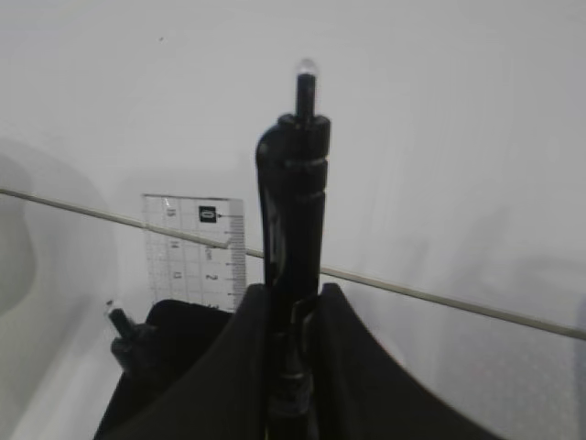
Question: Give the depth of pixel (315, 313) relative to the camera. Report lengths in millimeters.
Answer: Close to 107 mm.

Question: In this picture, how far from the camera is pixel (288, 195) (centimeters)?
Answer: Looks like 9.8 cm.

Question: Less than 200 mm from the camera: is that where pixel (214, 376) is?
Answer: Yes.

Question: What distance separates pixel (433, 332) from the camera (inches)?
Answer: That's 9.5 in.

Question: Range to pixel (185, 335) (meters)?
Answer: Looks like 0.138 m.

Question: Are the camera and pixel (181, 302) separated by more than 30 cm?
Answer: No.

